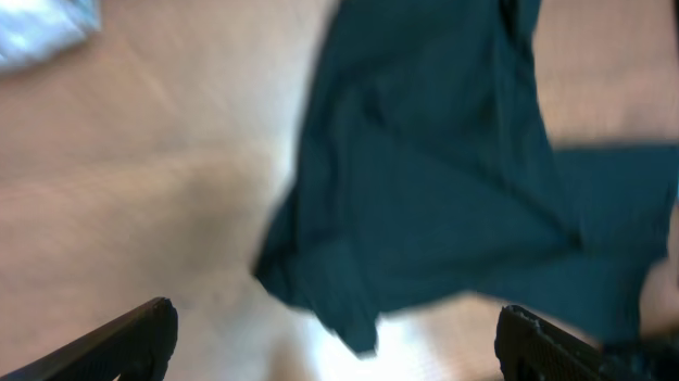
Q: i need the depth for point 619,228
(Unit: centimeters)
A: 48.7cm
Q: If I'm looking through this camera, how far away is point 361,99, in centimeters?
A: 40.4cm
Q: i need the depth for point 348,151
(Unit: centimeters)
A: 40.6cm
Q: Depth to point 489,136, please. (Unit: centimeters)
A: 44.3cm
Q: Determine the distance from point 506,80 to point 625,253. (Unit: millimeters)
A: 298mm
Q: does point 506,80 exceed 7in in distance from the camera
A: yes
